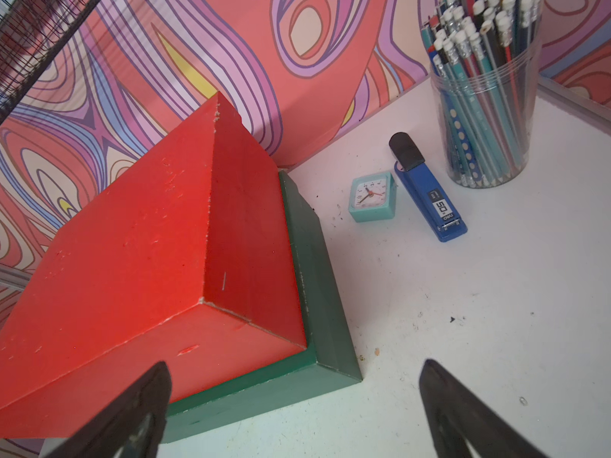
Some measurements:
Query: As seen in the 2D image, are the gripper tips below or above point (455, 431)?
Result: Above
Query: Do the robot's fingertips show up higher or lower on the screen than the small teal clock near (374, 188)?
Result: Lower
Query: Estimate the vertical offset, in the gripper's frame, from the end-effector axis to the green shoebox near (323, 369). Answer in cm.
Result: Down 11.6 centimeters
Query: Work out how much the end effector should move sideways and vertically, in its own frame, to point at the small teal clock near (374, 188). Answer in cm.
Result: Right 11.4 centimeters, down 3.5 centimeters
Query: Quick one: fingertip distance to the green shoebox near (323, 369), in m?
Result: 0.147 meters
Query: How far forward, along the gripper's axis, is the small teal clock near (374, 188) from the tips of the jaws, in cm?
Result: 31.3 centimeters
